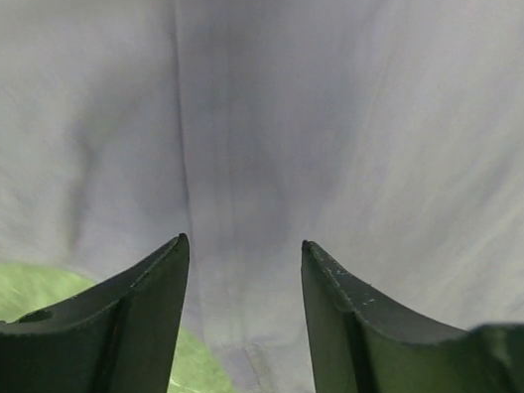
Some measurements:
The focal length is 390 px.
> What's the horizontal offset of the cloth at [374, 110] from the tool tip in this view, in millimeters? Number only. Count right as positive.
57
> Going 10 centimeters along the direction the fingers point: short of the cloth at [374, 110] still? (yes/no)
no
